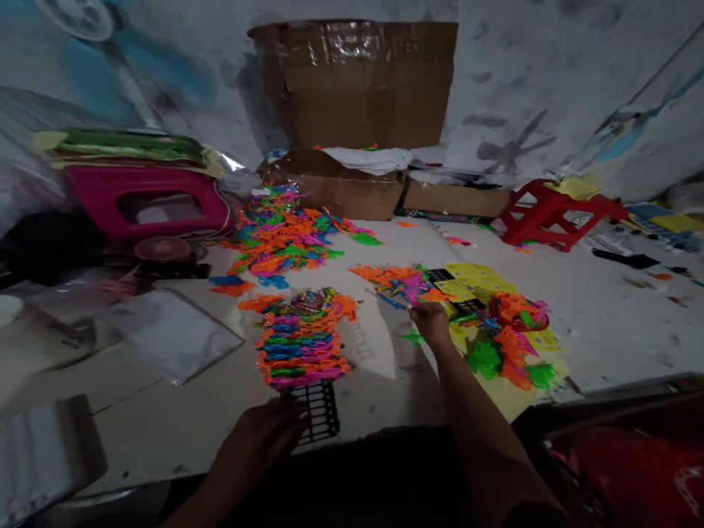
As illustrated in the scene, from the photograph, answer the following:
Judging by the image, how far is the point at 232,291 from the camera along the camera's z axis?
0.58 metres

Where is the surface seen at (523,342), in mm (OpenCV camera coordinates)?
(391, 239, 495)

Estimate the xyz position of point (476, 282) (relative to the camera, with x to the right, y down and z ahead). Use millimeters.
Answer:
(389, 76, 692)

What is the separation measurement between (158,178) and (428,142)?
0.80 m

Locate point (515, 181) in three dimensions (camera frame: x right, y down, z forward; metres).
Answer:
(0.705, -0.473, 0.944)

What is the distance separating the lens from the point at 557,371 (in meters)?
0.46

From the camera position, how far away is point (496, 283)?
701mm

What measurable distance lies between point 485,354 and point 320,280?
0.46 metres

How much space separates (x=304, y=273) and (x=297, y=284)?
0.06m

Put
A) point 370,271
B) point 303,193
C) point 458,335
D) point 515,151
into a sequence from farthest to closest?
point 515,151
point 303,193
point 370,271
point 458,335

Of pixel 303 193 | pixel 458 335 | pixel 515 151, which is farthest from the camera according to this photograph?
pixel 515 151

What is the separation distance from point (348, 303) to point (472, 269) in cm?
47.2

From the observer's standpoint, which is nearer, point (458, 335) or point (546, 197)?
point (458, 335)

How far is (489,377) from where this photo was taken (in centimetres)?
43.2

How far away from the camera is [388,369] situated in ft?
1.48

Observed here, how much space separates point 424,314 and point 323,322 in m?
0.20

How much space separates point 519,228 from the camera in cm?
94.4

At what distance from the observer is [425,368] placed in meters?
0.46

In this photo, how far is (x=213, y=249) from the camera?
2.388 ft

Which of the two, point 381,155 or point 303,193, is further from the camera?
point 303,193

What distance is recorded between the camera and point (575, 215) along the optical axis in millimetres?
1283

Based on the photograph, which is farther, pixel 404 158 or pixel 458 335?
pixel 404 158

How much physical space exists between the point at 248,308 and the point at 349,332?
23.9cm
